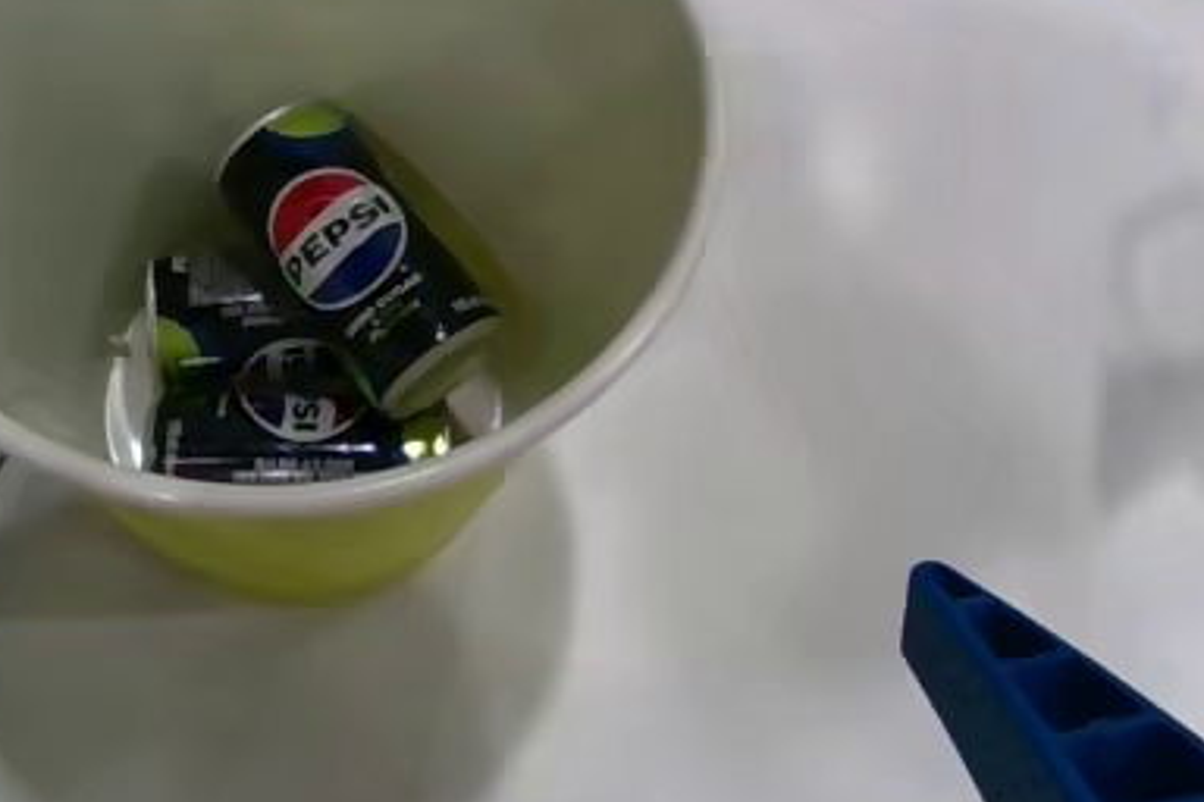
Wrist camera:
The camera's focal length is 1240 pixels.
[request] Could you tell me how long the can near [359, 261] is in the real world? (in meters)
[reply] The span of the can near [359, 261] along its longest direction is 0.112 m.
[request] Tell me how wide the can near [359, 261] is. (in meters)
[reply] The real-world width of the can near [359, 261] is close to 0.049 m.
